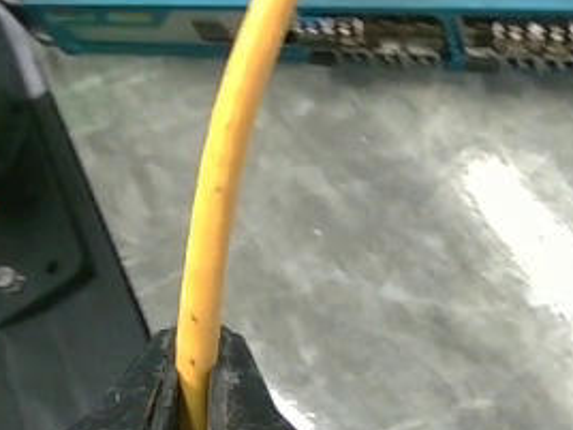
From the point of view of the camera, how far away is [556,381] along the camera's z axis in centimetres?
28.5

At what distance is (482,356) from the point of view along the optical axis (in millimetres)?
297

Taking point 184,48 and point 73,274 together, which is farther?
point 184,48

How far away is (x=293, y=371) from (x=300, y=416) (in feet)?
0.06

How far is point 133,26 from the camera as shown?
0.40 meters

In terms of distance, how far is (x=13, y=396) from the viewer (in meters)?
0.35

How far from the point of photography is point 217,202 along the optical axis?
122 millimetres

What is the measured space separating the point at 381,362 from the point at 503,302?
0.05 metres

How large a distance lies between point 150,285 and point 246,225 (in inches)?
1.93

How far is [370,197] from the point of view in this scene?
340 millimetres

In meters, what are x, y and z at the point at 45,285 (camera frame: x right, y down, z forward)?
(-0.107, 0.031, 0.365)

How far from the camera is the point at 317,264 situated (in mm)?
335

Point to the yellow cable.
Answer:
[244,103]

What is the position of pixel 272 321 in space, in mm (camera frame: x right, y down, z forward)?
(-6, 42, 330)

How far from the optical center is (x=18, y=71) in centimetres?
44.3

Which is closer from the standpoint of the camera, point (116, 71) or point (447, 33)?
point (447, 33)

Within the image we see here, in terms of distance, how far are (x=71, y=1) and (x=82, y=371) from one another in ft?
0.57

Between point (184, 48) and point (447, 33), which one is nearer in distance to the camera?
point (447, 33)
